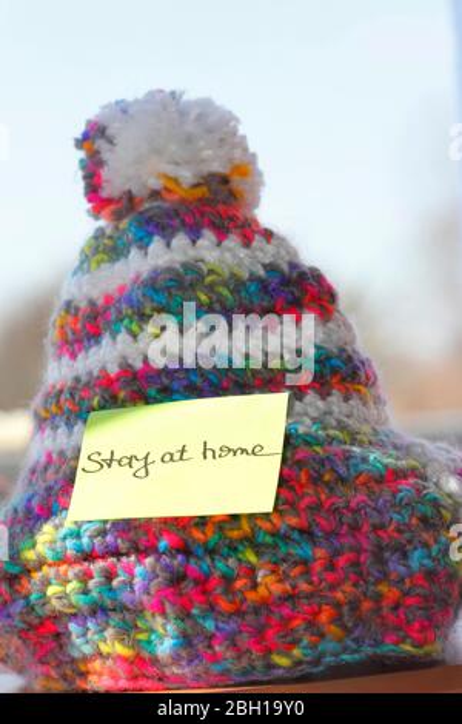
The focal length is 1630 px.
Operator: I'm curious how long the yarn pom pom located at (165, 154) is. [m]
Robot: 0.069m
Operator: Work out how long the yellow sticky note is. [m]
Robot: 0.075m
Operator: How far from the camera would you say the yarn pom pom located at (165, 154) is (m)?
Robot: 0.625m
